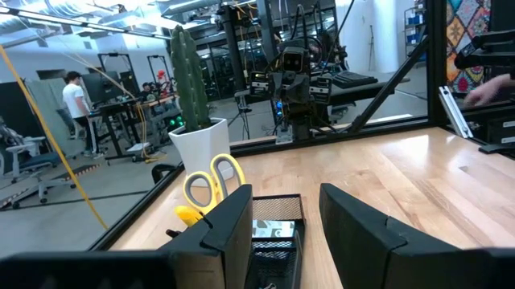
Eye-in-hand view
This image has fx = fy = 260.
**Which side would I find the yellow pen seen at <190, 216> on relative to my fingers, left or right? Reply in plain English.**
With respect to the fingers, the yellow pen seen at <190, 216> is located on the left.

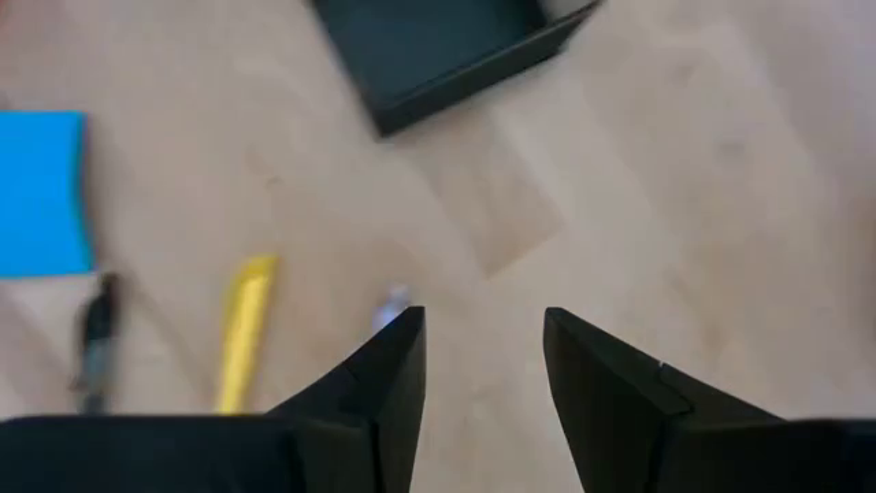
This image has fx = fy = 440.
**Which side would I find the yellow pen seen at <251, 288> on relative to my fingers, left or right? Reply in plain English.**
With respect to the fingers, the yellow pen seen at <251, 288> is located on the left.

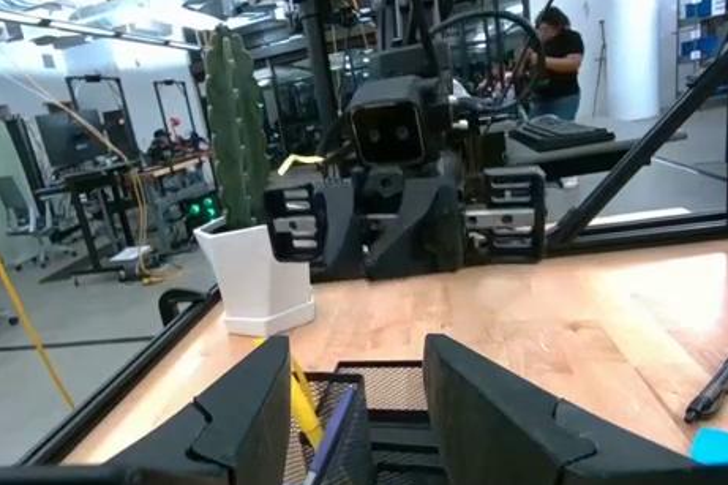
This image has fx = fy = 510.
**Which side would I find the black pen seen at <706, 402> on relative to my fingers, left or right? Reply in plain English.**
With respect to the fingers, the black pen seen at <706, 402> is located on the right.

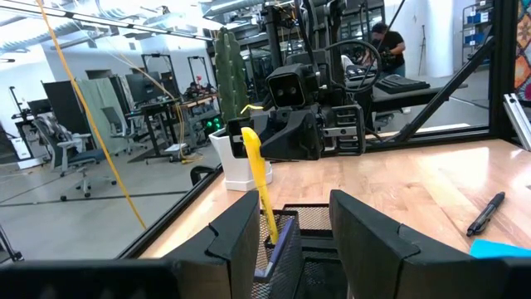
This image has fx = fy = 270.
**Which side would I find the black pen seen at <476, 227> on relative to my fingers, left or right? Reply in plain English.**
With respect to the fingers, the black pen seen at <476, 227> is located on the right.

